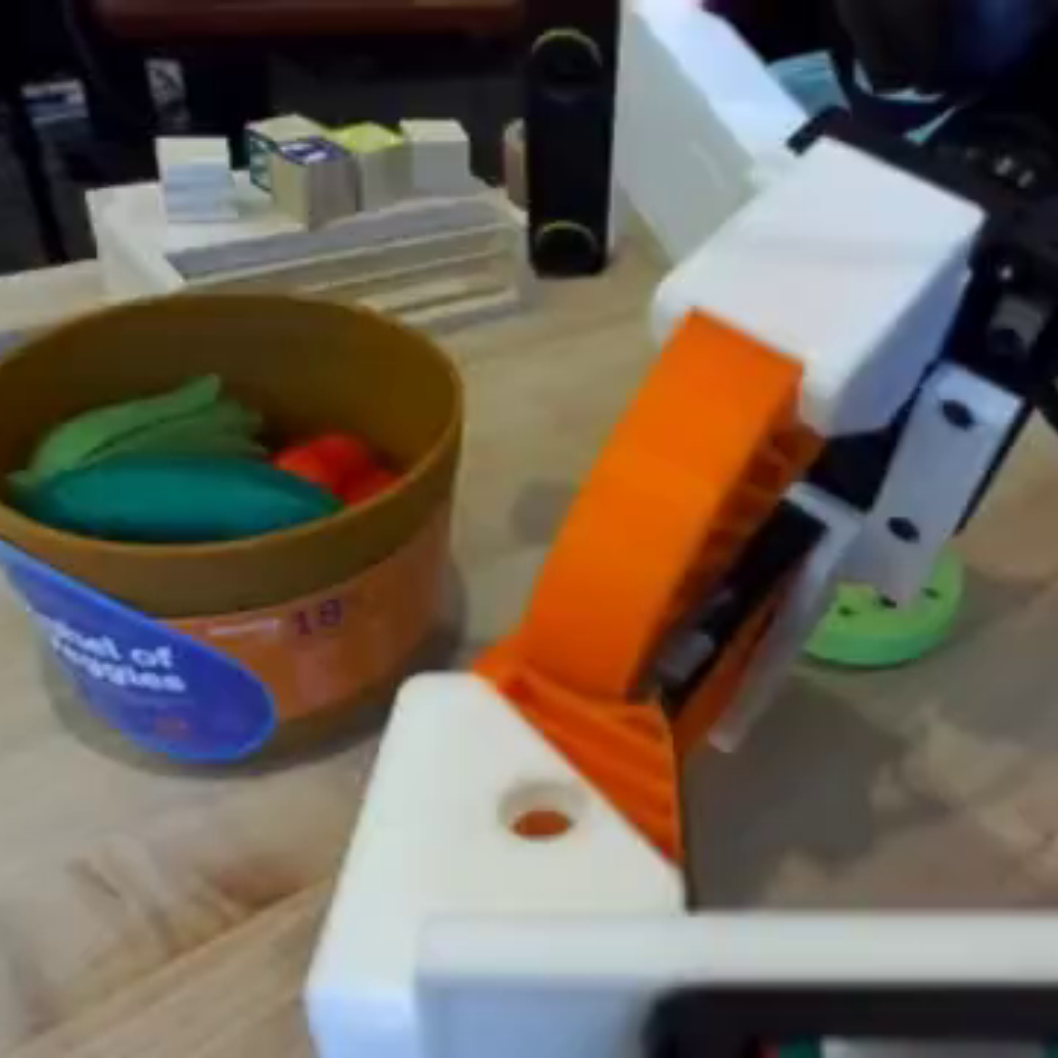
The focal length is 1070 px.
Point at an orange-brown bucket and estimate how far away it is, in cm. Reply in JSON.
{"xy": [230, 645], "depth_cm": 28.7}
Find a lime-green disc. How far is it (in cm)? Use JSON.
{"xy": [877, 633], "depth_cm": 38.8}
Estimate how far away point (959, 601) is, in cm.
43.6
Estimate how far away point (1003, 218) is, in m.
0.20
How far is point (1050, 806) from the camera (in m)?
0.36
